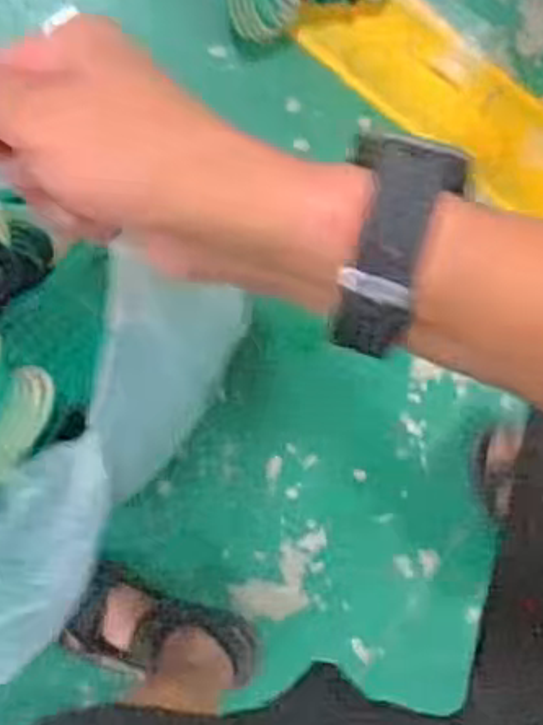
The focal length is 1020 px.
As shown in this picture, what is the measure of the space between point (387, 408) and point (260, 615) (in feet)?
0.902

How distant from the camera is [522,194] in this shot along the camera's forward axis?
1163 millimetres

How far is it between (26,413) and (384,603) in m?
0.540

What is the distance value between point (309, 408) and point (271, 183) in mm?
852

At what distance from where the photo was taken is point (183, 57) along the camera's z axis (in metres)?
1.128

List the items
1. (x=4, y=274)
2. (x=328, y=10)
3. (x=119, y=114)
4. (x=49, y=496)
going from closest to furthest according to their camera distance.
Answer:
(x=119, y=114)
(x=49, y=496)
(x=4, y=274)
(x=328, y=10)

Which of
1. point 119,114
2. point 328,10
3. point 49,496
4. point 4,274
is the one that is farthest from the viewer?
point 328,10

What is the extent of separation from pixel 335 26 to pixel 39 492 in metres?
0.660

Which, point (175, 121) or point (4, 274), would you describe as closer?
point (175, 121)

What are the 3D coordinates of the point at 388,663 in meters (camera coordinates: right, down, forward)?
(0.135, 0.347, 1.158)

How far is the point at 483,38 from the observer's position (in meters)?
1.140

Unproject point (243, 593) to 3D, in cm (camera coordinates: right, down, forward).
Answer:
(-3.1, 26.1, 114.2)

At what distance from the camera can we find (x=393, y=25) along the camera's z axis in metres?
1.111

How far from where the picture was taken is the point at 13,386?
79.3 centimetres

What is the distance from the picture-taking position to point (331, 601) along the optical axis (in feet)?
3.809

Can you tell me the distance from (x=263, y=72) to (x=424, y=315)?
0.856 m

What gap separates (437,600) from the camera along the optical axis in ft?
3.820

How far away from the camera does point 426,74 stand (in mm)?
1130

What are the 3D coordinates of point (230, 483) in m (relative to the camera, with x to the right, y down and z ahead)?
(-0.045, 0.135, 1.141)

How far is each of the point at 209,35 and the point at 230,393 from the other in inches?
15.27

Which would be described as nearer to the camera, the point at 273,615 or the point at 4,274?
the point at 4,274

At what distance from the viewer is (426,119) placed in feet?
3.732

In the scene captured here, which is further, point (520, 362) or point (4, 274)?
point (4, 274)
